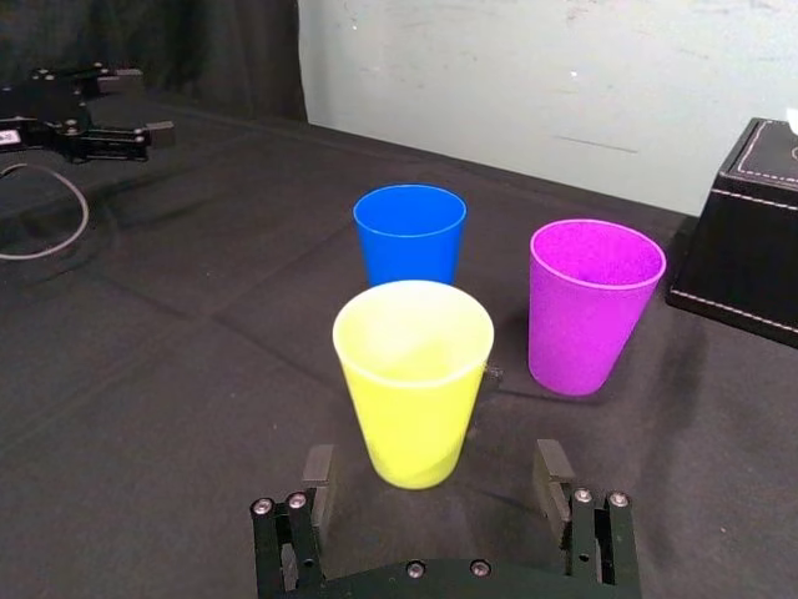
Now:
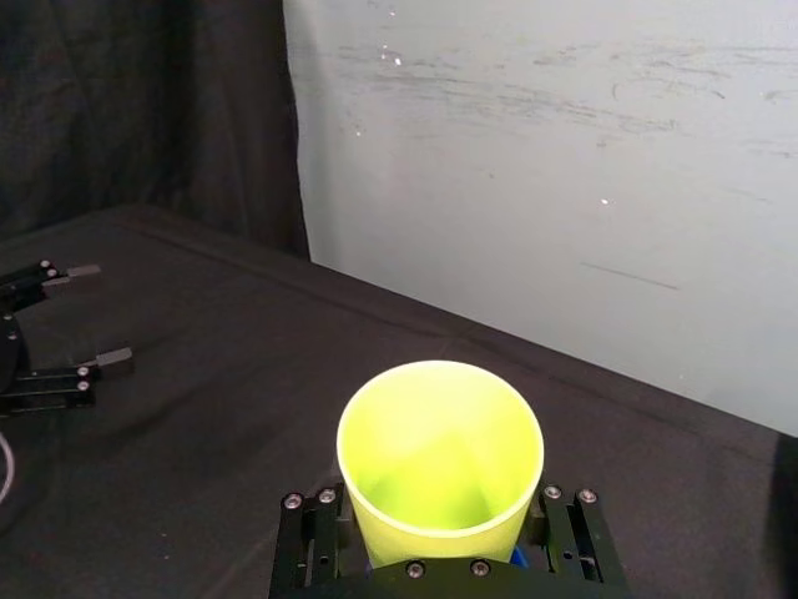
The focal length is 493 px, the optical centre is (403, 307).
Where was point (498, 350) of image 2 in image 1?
[470, 172]
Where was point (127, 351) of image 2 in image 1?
[169, 123]
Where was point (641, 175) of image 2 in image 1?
[605, 44]
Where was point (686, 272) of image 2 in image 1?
[643, 136]
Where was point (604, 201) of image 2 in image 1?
[573, 73]
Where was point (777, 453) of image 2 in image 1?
[682, 224]
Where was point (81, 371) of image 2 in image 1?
[137, 131]
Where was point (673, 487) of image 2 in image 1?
hidden
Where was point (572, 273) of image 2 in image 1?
[547, 148]
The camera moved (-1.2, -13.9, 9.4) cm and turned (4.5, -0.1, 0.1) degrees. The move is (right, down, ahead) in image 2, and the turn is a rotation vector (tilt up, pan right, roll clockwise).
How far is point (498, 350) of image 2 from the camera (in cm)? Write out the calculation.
Same point in image 1: (470, 172)
Lens distortion: small
Without the rotation = (470, 172) rotated by (-4.5, 0.1, -0.1) degrees = (469, 213)
Shift in y = 213 - 350 = -137 px
Pixels from centre = 213 - 307 = -94 px
Depth = (focal length · move down - pixels from centre · move ahead) / shift = (493 · (-13.9) - (-94) · 9.4) / (-137) = (-6852.7 - (-883.6)) / (-137) = -5969.1 / (-137) = 43.6 cm
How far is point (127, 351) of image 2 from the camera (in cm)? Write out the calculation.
Same point in image 1: (169, 123)
Lens distortion: small
Without the rotation = (169, 123) rotated by (-4.5, 0.1, -0.1) degrees = (176, 166)
Shift in y = 166 - 351 = -185 px
Pixels from centre = 166 - 307 = -141 px
Depth = (focal length · move down - pixels from centre · move ahead) / shift = (493 · (-13.9) - (-141) · 9.4) / (-185) = (-6852.7 - (-1325.4)) / (-185) = -5527.3 / (-185) = 29.9 cm
